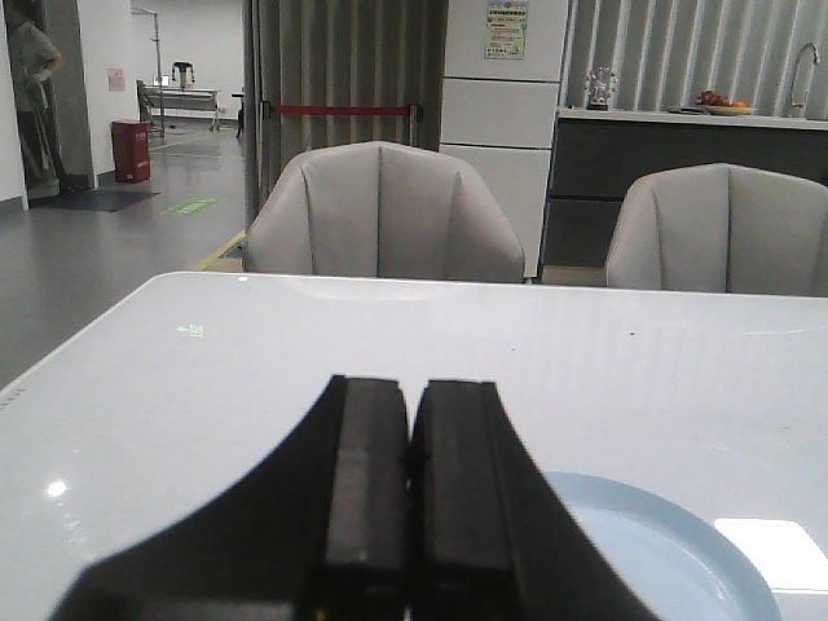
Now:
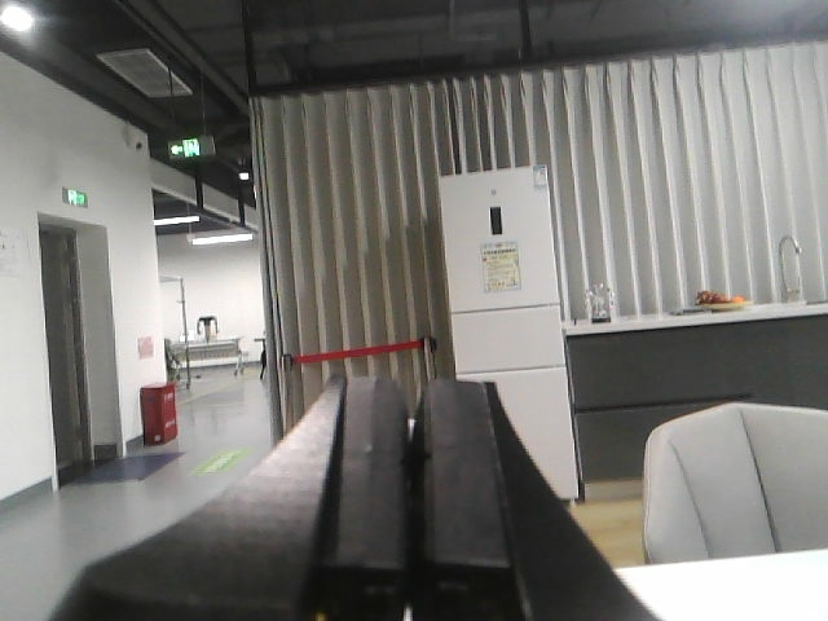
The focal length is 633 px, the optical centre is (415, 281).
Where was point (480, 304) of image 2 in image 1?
[476, 71]
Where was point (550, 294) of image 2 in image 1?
[552, 70]
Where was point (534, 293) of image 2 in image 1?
[536, 66]
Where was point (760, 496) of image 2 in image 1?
[725, 251]
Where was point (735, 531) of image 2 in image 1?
[693, 278]
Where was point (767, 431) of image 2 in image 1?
[749, 191]
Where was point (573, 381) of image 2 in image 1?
[556, 167]
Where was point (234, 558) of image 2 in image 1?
on the gripper
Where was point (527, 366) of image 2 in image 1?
[512, 145]
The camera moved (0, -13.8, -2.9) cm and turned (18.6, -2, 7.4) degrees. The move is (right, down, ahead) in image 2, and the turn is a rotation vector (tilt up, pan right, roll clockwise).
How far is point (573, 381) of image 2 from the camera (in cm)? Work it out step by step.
Match in image 1: (556, 167)
Lens distortion: small
Corrected for the turn = (556, 167) rotated by (-18.6, 2, -7.4) degrees = (575, 355)
Shift in y = 355 - 381 = -26 px
Pixels from centre = 355 - 281 = 74 px
Depth = (focal length · move down - pixels from centre · move ahead) / shift = (633 · (-13.8) - 74 · (-2.9)) / (-26) = (-8735.4 - (-214.6)) / (-26) = -8520.8 / (-26) = 327.7 cm
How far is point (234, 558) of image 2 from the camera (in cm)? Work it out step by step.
Match in image 1: it moves with the camera, so can't triangulate
Estimated depth ≈ 6.5 cm
